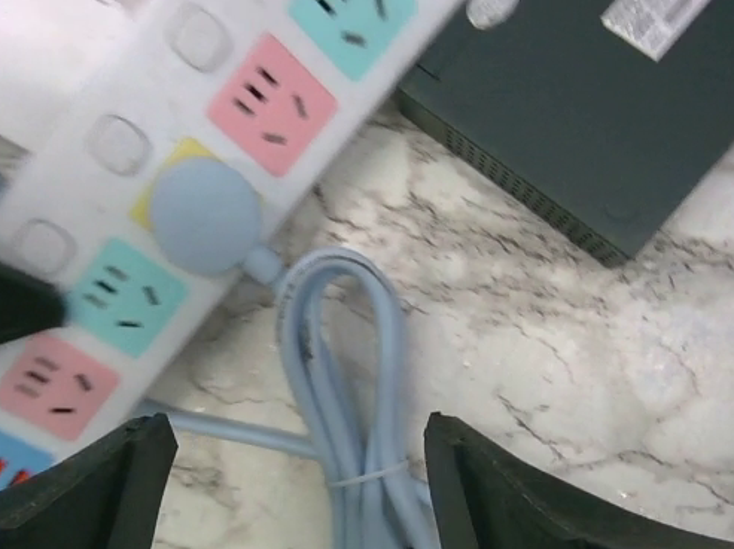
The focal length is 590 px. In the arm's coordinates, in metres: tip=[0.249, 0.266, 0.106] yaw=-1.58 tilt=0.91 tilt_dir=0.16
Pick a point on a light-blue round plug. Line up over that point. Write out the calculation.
Light-blue round plug: at (203, 207)
Spot straight below the gripper: (339, 414)
Gap right in the image ≈ -0.039 m
Gap up in the image ≈ 0.070 m
Image right, in the arm's axes = (cos(yaw), sin(yaw)) = (cos(-1.58), sin(-1.58)) = (-0.009, -1.000)
Image up, in the arm's axes = (-sin(yaw), cos(yaw)) = (1.000, -0.009)
Move = gap right * image right + gap up * image up = -0.039 * (-0.009, -1.000) + 0.070 * (1.000, -0.009) = (0.070, 0.038) m
Target = tip + move = (0.249, 0.266) + (0.070, 0.038) = (0.319, 0.304) m
Length of the move = sqrt(0.070^2 + 0.038^2) = 0.080 m
Lined up to begin with (within 0.02 m)? 0.080 >= 0.02, so no
